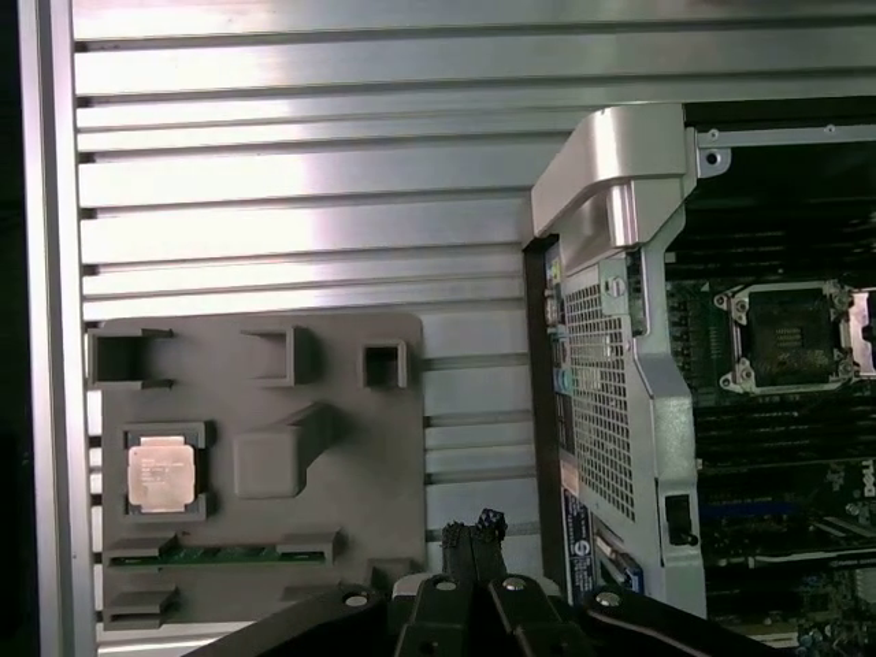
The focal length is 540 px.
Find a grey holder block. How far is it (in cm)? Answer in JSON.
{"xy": [275, 455], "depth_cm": 23.3}
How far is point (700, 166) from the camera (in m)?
0.221
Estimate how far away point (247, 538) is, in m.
0.368
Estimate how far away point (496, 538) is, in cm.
15.9
